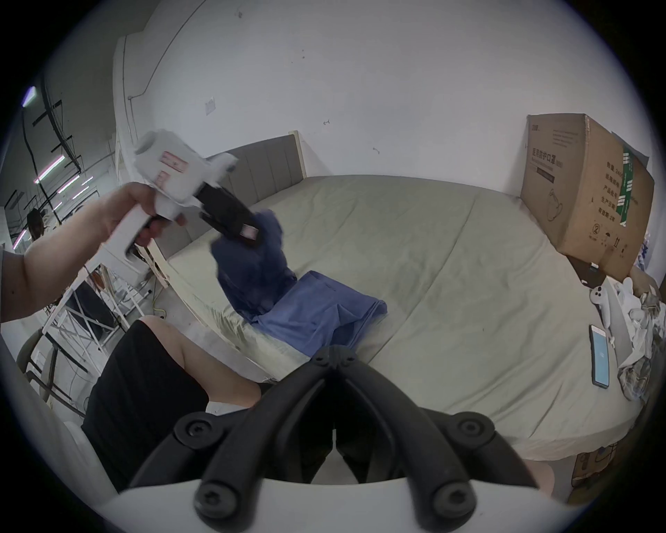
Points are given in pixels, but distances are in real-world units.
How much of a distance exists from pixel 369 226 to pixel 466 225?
1.088 feet

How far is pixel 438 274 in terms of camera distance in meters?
0.399

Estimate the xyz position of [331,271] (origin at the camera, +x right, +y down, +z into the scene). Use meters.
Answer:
(-0.004, 0.012, 0.464)

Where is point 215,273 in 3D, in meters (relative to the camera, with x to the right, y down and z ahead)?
(-0.361, 0.022, 0.538)

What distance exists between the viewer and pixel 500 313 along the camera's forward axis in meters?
0.288

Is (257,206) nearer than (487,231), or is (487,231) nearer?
(487,231)

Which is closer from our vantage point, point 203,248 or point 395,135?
point 203,248

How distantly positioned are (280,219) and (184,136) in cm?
268.4

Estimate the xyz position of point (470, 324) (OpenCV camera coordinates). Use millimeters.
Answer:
(247, 104, 289)

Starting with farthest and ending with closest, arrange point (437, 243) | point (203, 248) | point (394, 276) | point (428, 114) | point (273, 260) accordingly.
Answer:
point (428, 114), point (203, 248), point (437, 243), point (394, 276), point (273, 260)

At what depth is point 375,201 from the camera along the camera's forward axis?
78.5 centimetres

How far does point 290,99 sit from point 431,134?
1.014m

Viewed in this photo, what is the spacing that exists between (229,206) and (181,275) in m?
0.542

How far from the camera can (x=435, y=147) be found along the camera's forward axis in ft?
2.935

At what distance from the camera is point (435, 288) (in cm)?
37.0

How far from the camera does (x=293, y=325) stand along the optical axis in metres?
0.290

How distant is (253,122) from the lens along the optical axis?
1328 millimetres

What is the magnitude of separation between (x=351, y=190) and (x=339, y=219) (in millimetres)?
339

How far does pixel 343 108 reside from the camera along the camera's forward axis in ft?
3.266

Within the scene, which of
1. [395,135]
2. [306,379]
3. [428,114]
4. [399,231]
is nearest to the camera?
[306,379]

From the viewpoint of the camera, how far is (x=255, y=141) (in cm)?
145.5

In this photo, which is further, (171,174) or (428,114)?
(428,114)

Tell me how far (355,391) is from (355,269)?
39.5 cm
